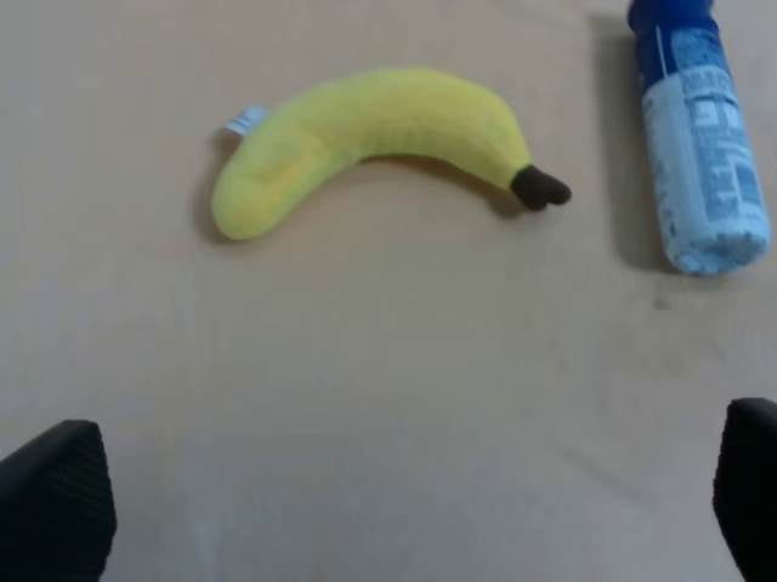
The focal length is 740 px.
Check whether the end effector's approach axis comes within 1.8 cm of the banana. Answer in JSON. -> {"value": true}
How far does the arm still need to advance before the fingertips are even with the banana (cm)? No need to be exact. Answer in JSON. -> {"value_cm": 29}
